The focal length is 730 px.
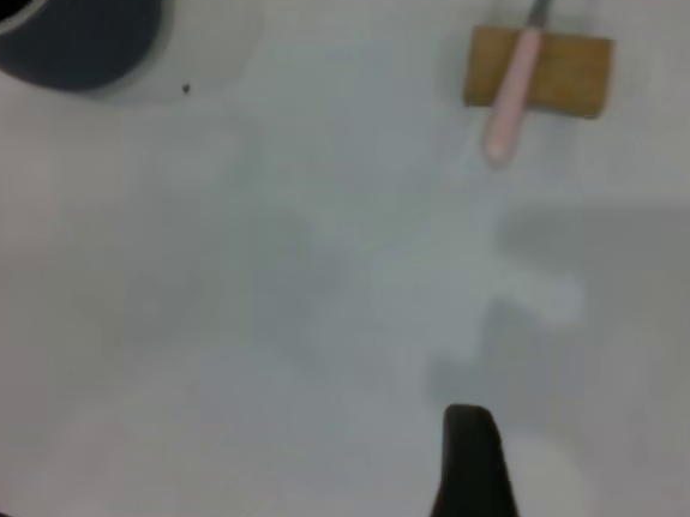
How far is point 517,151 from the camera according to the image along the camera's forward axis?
0.359 metres

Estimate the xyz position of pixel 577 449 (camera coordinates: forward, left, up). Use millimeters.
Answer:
(348, -110, -90)

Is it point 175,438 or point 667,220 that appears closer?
point 667,220

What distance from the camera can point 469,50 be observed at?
36.6cm

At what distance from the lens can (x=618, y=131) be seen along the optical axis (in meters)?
0.352

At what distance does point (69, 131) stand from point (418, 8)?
0.645 feet

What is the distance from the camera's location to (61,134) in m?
0.398

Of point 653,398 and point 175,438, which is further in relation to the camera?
point 175,438

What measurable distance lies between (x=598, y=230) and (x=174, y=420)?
0.233 meters

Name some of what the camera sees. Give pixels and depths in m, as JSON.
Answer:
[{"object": "cup", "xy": [78, 23], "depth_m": 0.325}, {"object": "spoon", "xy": [511, 95], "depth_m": 0.321}]

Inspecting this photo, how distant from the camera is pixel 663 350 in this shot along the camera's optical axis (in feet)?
1.127

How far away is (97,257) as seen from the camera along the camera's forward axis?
15.40 inches

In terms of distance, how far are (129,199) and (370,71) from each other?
14.4 centimetres

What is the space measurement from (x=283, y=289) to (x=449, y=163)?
105 mm

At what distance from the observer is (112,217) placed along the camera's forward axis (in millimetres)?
391

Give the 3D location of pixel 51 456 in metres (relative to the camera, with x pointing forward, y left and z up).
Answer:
(0.391, 0.156, -0.105)

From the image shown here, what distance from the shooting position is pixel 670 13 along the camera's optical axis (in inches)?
13.85
